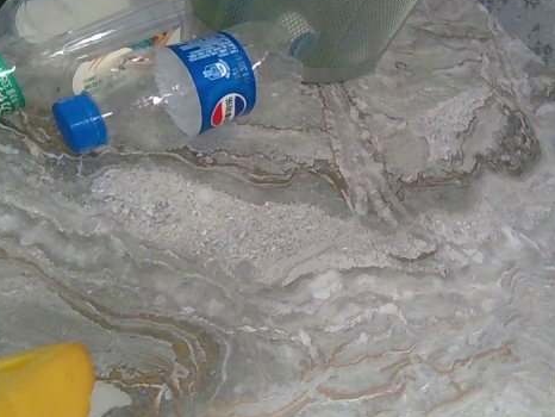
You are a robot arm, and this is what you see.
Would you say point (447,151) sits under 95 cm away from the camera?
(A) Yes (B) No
A
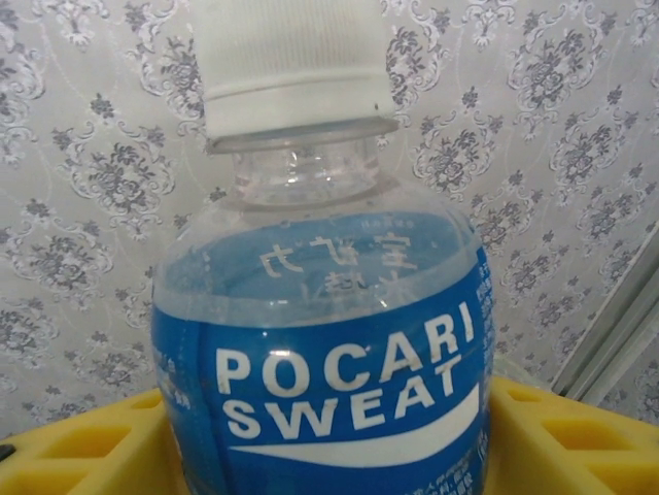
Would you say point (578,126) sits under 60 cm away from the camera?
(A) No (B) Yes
B
